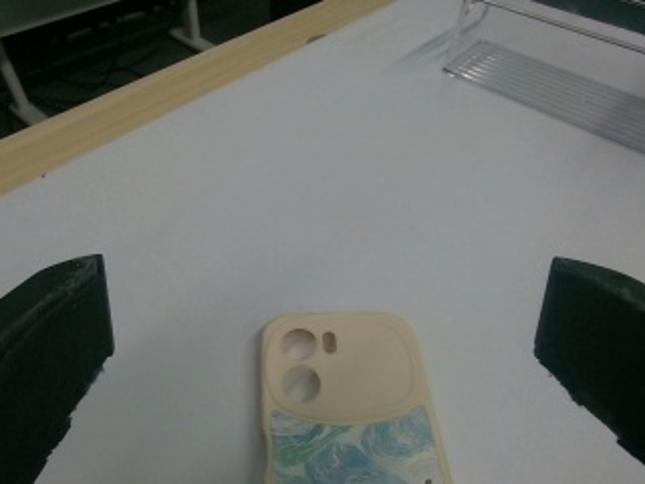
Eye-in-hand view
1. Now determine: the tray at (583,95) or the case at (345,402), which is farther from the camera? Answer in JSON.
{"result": "tray"}
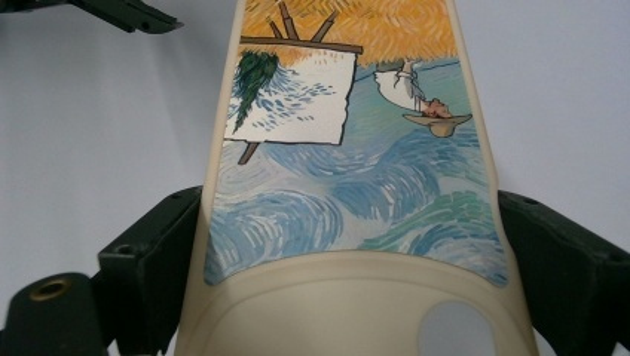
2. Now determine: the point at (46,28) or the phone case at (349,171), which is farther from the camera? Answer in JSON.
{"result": "point at (46,28)"}
